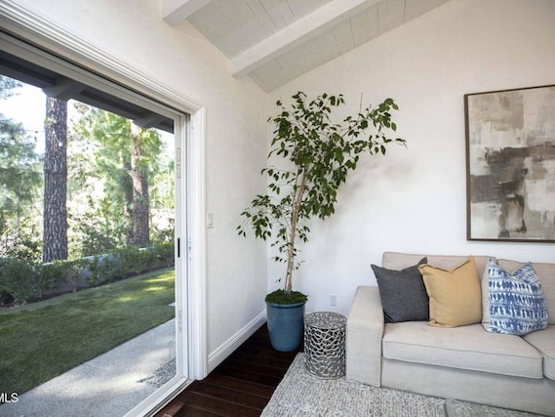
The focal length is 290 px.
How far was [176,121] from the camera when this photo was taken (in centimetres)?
210

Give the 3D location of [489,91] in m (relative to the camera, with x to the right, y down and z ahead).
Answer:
(1.84, -1.02, 2.42)

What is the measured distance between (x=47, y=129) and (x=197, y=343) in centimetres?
160

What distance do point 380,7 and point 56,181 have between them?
2.68m

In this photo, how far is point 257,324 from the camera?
295cm

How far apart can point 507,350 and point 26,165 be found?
2663 millimetres

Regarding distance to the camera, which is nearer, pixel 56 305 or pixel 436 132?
pixel 56 305

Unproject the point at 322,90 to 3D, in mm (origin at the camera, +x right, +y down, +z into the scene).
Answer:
(475, -1238, 2994)

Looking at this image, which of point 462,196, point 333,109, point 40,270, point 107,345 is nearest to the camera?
point 40,270

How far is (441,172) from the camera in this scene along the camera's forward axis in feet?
8.40

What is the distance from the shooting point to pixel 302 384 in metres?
1.99

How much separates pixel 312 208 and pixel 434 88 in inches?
62.7

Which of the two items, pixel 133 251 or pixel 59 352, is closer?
pixel 59 352

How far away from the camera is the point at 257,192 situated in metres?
3.00

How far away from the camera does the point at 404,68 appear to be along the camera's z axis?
8.87 ft

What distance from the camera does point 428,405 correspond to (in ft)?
5.66

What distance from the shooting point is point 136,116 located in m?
1.84

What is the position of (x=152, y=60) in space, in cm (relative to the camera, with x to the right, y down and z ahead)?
(-73, -87, 171)

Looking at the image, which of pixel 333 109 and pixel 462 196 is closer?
pixel 462 196

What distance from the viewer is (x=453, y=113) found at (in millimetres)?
2531

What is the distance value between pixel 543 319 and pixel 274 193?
2.40 metres

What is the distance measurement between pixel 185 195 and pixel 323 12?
174 cm

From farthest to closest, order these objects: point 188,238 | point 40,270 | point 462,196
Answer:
1. point 462,196
2. point 188,238
3. point 40,270
